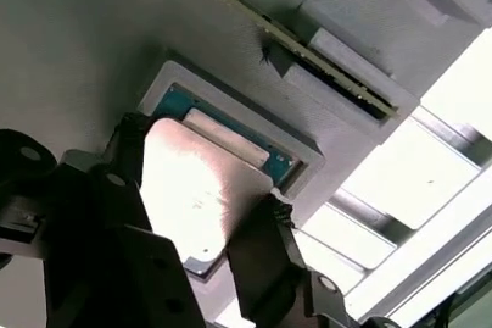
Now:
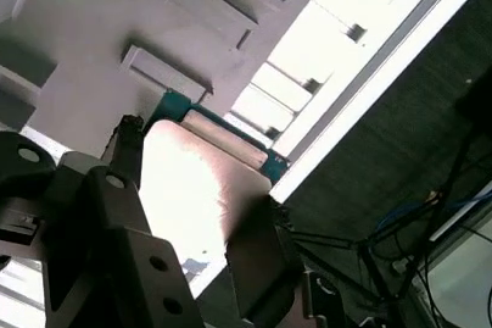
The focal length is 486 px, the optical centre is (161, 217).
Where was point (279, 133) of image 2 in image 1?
hidden
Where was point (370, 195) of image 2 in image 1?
hidden
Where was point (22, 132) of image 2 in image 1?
out of view
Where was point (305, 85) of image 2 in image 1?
[384, 230]
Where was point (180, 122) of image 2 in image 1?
moved
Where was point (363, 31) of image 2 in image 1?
out of view
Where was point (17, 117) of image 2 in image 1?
out of view
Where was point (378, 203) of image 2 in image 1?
hidden
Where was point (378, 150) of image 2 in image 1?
hidden
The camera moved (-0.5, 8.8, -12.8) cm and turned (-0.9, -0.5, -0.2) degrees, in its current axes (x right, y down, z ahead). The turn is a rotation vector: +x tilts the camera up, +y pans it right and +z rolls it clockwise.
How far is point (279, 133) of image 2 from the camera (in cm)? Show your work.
Match in image 1: hidden, so can't triangulate
Depth ≈ 33.2 cm
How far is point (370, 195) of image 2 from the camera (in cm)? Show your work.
Match in image 1: hidden, so can't triangulate
Depth ≈ 131.5 cm
